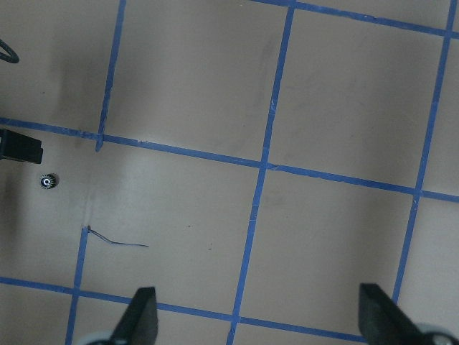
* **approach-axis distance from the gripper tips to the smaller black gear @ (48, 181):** 13 inches
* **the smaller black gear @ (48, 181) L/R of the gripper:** Left
